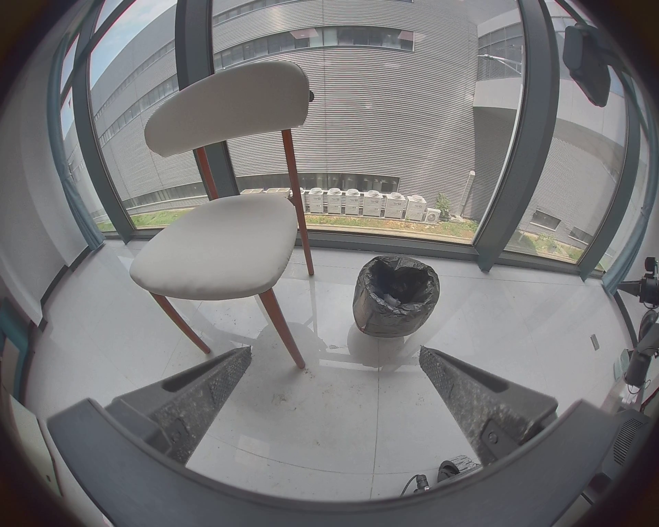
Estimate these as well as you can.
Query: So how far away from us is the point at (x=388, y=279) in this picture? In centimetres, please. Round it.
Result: Roughly 57 centimetres from the viewpoint.
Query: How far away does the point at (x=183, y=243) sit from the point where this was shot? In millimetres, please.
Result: Approximately 313 millimetres.
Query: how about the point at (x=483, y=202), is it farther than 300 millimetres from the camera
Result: Yes.
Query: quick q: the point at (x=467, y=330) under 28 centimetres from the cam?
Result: No.
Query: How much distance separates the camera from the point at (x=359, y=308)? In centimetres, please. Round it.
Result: The point at (x=359, y=308) sits about 50 centimetres away.
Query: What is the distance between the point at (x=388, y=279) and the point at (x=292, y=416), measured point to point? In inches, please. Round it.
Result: Close to 21 inches.
